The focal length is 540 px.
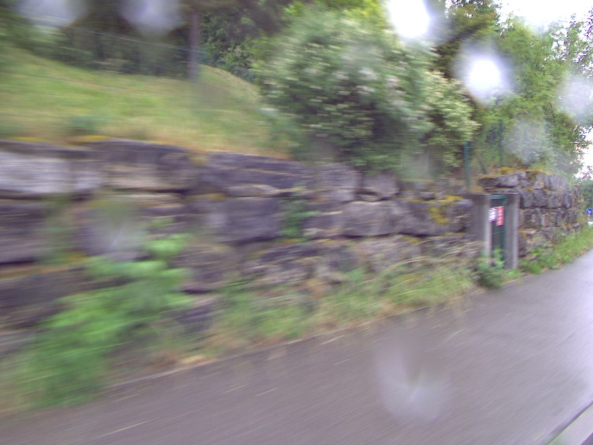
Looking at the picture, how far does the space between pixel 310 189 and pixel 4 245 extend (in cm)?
321

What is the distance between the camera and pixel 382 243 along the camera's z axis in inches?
261

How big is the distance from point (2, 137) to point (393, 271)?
4172 millimetres

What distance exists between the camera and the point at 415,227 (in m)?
7.36

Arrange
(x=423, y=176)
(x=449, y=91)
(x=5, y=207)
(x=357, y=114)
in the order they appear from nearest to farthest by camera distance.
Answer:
(x=5, y=207)
(x=357, y=114)
(x=423, y=176)
(x=449, y=91)

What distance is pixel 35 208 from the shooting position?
12.1 feet

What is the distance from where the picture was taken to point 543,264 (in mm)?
10182

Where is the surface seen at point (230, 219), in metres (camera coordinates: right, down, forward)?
(-0.62, -0.03, 5.08)

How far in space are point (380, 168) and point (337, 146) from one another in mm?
625

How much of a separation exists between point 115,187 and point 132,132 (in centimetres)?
65

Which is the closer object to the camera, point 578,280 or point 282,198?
point 282,198

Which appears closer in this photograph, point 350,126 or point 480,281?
point 350,126

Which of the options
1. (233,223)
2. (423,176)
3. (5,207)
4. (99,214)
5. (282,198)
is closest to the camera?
(5,207)

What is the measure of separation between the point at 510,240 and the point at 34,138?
7.85 metres

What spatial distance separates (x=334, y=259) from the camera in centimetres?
590

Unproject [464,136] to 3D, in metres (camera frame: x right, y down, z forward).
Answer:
(2.57, -1.28, 8.40)

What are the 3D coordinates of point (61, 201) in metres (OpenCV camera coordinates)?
(-1.62, -0.14, 3.63)

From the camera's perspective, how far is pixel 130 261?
13.3 feet

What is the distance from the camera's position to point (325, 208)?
5.95m

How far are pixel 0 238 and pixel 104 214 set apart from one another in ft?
2.55

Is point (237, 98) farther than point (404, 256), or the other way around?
point (237, 98)

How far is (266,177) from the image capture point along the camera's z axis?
17.6 feet

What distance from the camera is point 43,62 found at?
26.4 ft
